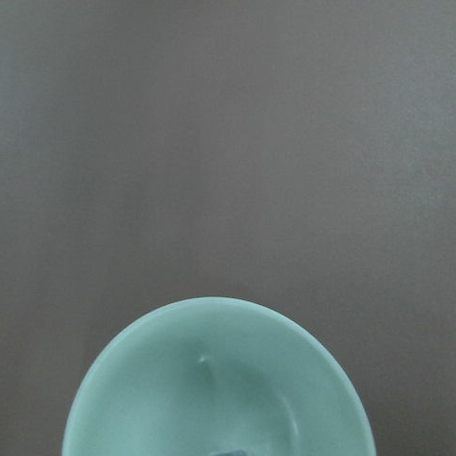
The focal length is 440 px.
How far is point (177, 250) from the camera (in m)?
0.28
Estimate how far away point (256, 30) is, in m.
0.33
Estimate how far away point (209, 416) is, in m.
0.23
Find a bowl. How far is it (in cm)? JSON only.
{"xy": [169, 381], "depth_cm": 23.4}
